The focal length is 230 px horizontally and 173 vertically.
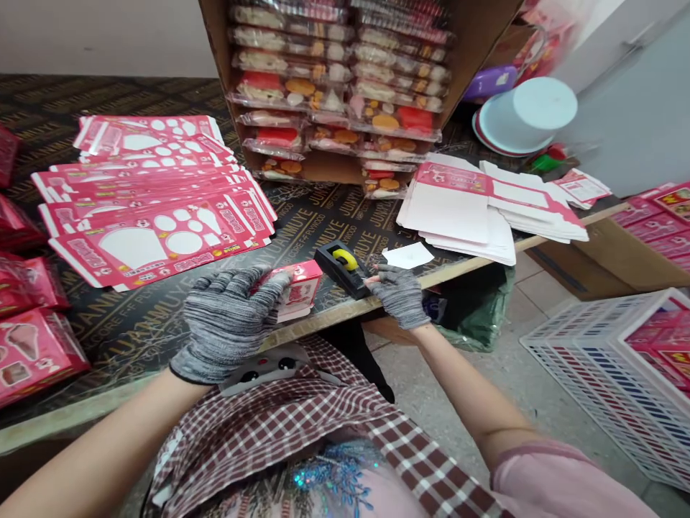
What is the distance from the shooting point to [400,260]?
0.527m

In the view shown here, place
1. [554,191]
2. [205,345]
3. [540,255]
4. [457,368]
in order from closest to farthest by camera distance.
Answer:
[205,345] < [457,368] < [554,191] < [540,255]

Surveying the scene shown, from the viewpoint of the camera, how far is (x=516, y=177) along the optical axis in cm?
74.5

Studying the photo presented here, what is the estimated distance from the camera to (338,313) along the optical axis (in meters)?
0.419

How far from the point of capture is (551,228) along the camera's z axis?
0.652m

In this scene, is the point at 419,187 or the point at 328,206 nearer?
the point at 328,206

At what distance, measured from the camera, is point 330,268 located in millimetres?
448

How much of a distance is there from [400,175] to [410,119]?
20.4 cm

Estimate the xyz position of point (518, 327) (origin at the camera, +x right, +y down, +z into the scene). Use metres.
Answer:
(0.953, 0.499, 1.304)

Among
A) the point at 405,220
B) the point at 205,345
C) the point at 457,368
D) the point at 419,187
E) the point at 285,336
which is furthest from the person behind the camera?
the point at 419,187

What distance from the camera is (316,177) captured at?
2.000ft

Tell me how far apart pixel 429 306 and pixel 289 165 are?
2.731ft

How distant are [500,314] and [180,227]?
82.6 cm

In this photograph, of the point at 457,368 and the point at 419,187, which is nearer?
the point at 457,368

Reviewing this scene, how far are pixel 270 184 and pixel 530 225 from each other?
0.717 metres

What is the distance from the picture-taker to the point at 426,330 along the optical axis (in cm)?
33.9

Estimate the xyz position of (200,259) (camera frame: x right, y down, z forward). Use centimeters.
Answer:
(-28.1, 0.1, 43.4)

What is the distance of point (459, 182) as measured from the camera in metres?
0.659

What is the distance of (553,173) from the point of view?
2.976ft

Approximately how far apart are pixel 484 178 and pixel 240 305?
784 mm

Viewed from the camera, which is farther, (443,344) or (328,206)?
(328,206)

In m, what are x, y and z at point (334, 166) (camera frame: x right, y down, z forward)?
(-0.030, -0.340, 0.633)

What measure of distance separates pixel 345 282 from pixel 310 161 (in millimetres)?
460
